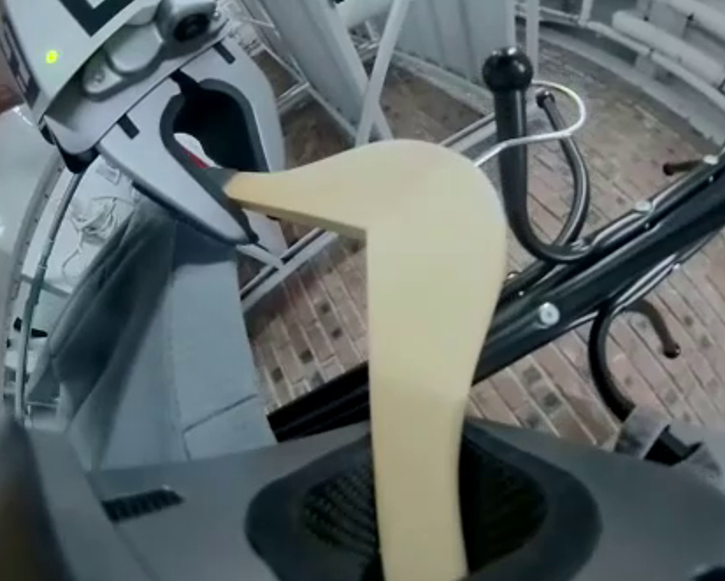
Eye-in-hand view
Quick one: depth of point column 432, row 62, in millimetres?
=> Around 853 mm.
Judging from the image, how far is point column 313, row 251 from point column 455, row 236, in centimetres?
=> Estimated: 71.1 cm.
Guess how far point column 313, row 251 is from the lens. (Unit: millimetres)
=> 769 mm, roughly.
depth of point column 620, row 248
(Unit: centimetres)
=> Close to 9.8 cm.
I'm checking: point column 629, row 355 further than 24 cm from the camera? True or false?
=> True.
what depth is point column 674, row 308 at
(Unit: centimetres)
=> Approximately 36.9 cm.
